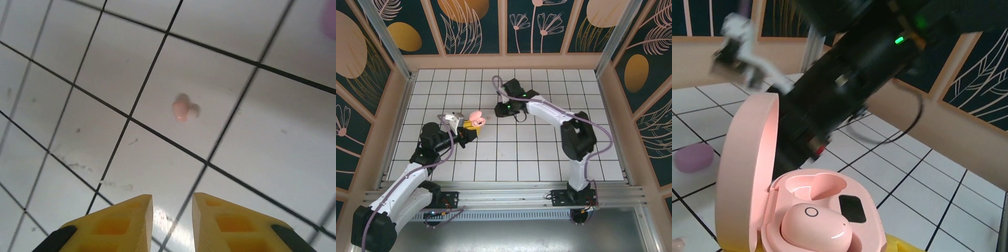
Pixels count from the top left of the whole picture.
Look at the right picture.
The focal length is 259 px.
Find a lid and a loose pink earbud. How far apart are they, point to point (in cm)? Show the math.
Lid: pixel (748, 170), depth ≈ 6.1 cm
Loose pink earbud: pixel (672, 246), depth ≈ 29.8 cm
Offset in the image plane ≈ 18.1 cm
Depth offset = 29.8 − 6.1 = 23.7 cm
Distance = √(offset in the image plane² + depth offset²) = √(18.1² + 23.7²) = 29.8 cm
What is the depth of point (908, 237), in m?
0.42
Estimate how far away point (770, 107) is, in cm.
7.8
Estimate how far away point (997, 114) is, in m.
0.65
